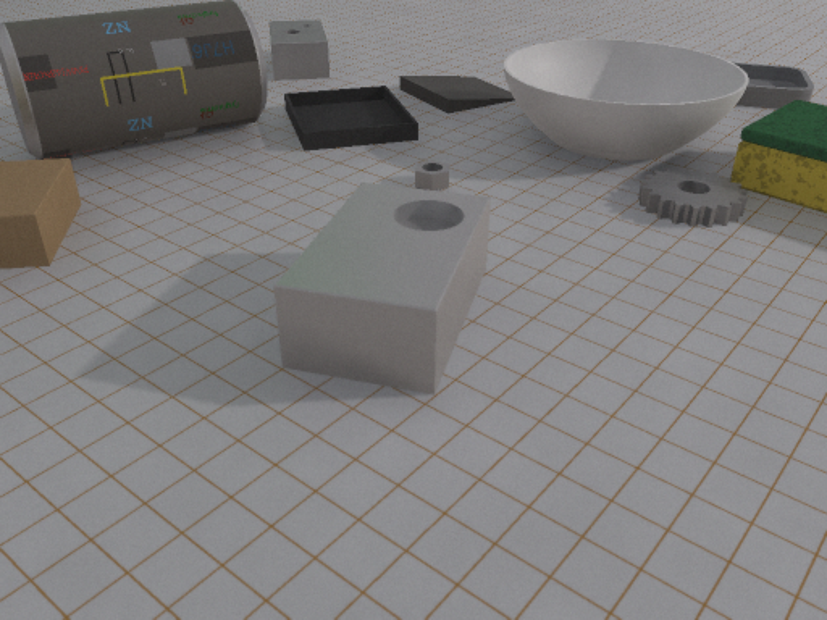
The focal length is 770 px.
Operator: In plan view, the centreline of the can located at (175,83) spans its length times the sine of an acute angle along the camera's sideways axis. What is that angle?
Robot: 59 deg.
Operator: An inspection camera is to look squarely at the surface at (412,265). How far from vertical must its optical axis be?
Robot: 0 deg.
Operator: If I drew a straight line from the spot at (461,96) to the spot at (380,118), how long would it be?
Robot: 2.2 in.
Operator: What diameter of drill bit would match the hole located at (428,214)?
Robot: 1.0 in.
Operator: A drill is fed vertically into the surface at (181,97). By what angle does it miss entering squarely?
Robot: 83 deg.
